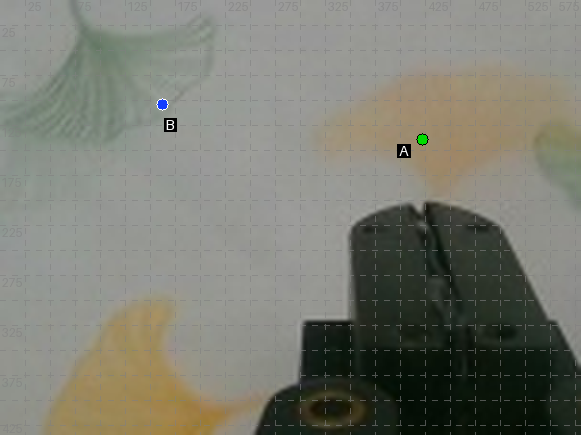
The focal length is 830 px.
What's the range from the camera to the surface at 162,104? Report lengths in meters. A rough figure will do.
The camera is 0.19 m from the surface at 162,104.

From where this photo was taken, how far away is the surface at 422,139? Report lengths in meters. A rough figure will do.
Close to 0.17 m.

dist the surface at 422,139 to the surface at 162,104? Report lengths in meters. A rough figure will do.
Around 0.06 m.

